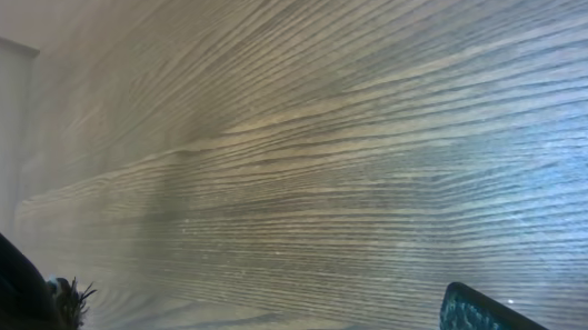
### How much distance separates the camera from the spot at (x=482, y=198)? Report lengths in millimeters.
The depth is 204 mm.

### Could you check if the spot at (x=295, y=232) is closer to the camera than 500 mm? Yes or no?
Yes.

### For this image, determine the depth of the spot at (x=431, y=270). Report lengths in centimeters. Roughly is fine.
That's 21 cm.

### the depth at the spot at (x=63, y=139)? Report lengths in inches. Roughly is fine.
26 in.

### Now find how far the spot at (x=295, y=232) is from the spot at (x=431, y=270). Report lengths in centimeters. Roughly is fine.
Looks like 10 cm.

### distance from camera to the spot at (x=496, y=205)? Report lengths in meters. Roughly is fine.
Maybe 0.20 m.

